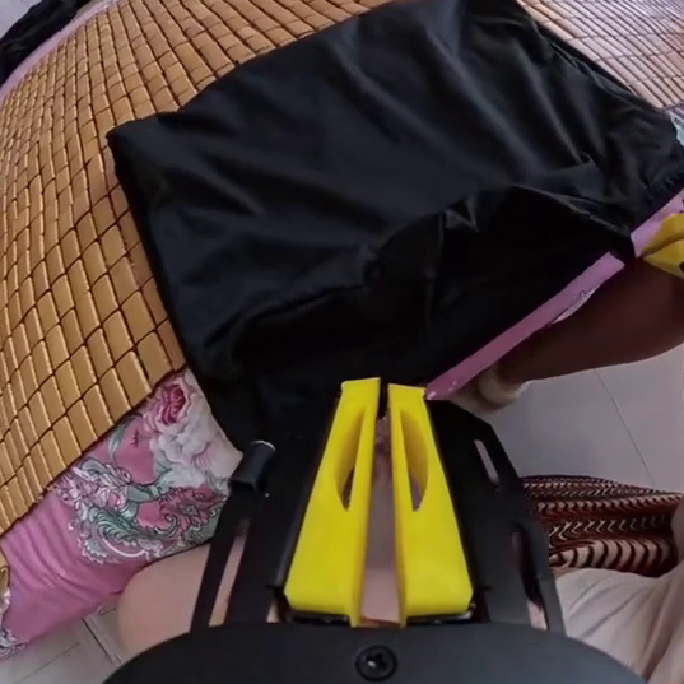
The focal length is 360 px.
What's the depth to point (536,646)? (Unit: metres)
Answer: 0.037 metres
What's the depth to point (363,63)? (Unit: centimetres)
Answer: 27.0 centimetres
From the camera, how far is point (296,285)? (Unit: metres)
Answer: 0.235 metres
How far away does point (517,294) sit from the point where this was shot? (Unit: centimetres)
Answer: 23.2 centimetres
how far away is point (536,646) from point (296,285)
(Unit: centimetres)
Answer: 22.3 centimetres
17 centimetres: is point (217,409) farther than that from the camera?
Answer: Yes
